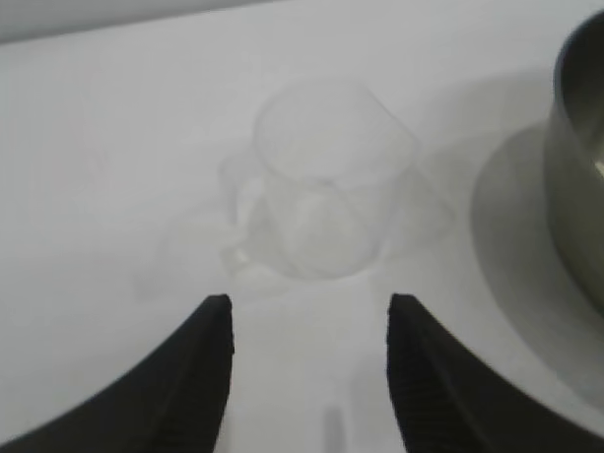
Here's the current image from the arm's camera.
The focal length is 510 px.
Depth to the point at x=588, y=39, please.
241 millimetres

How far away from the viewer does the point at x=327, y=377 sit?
221 millimetres

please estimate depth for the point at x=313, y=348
229 millimetres

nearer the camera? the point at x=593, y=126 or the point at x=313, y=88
The point at x=593, y=126

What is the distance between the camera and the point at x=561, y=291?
246 millimetres

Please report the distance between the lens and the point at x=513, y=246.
262 millimetres

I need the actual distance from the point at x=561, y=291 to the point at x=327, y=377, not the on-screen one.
122 millimetres

